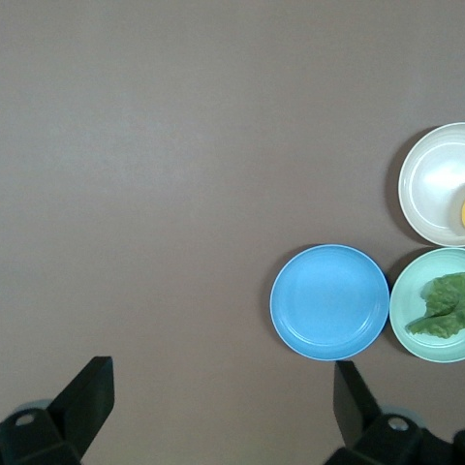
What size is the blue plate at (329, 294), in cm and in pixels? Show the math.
True span ≈ 19.7 cm
Opposite edges: (270, 302), (388, 302)
Apparent span = 388 - 270 = 118 px
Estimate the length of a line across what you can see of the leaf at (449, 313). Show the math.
True span ≈ 9.8 cm
Opposite edges: (436, 278), (457, 332)
Apparent span = √((457 - 436)² + (332 - 278)²) = 58 px
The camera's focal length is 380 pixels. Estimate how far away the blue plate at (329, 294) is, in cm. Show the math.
Distance from the camera = focal length · true span / apparent span = 380 · 19.7 / 118 = 63.4 cm
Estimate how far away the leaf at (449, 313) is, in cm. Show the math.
Distance from the camera = focal length · true span / apparent span = 380 · 9.8 / 58 = 64.2 cm
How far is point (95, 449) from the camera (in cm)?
67.5
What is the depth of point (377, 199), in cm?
62.4
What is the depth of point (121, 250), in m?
0.63
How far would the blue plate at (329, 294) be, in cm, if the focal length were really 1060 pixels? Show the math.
Distance from the camera = focal length · true span / apparent span = 1060 · 19.7 / 118 = 177.0 cm
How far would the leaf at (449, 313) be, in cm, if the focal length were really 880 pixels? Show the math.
Distance from the camera = focal length · true span / apparent span = 880 · 9.8 / 58 = 148.7 cm
